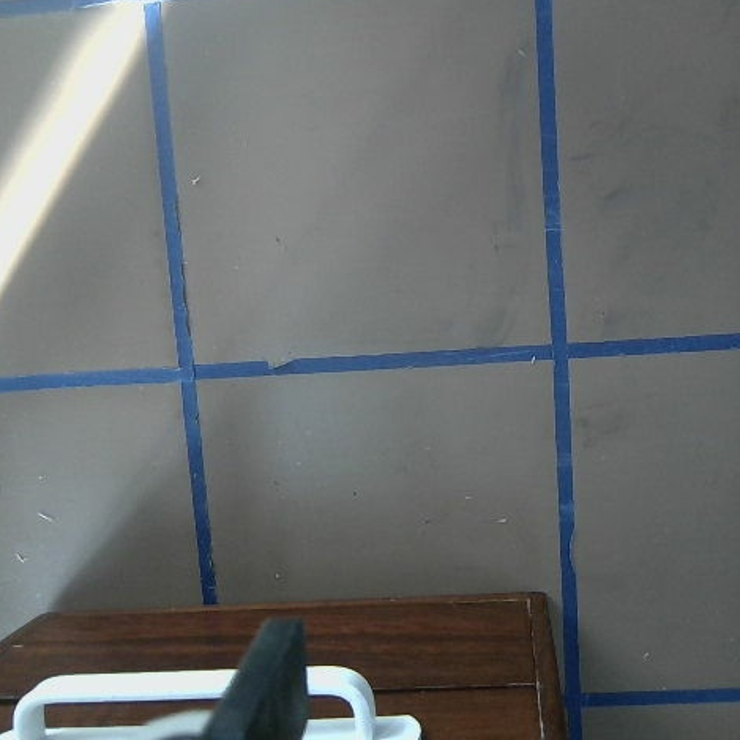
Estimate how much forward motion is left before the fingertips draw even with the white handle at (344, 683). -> 153 millimetres along the approach axis.
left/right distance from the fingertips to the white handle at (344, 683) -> Should be 68 millimetres to the left.
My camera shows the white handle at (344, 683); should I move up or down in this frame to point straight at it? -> It has to go down to point at the white handle at (344, 683).
